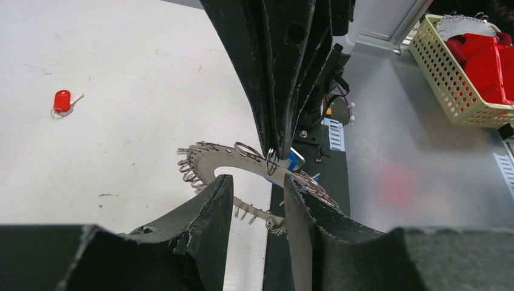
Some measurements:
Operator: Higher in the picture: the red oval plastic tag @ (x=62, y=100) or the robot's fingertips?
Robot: the red oval plastic tag @ (x=62, y=100)
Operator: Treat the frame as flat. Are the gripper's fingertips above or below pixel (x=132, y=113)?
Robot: below
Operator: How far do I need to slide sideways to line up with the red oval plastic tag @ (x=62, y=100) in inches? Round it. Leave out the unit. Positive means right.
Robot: -12
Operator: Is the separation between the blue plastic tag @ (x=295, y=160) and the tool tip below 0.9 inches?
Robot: no
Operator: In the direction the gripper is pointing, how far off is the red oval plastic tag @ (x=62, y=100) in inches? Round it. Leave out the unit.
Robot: 10
